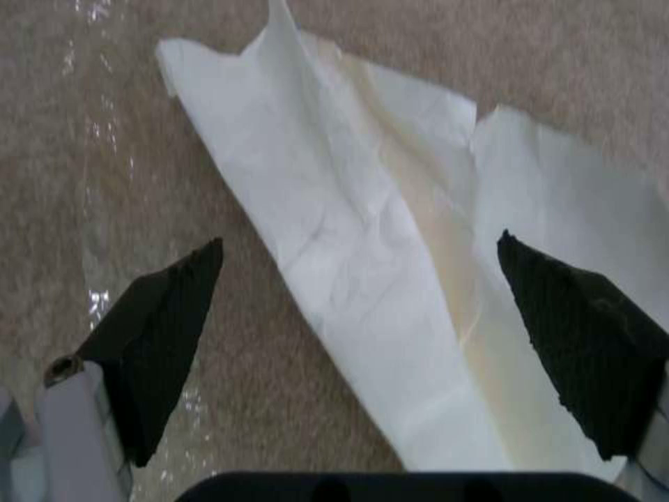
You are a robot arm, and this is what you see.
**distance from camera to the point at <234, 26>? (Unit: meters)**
approx. 0.214 meters

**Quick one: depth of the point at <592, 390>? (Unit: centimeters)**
approx. 8.2 centimeters

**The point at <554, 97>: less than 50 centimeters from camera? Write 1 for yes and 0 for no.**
1

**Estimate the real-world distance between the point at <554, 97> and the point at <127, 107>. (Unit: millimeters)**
approx. 271 millimeters

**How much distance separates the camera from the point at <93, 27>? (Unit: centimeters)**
approx. 19.7 centimeters

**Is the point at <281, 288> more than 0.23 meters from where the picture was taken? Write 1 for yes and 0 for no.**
0

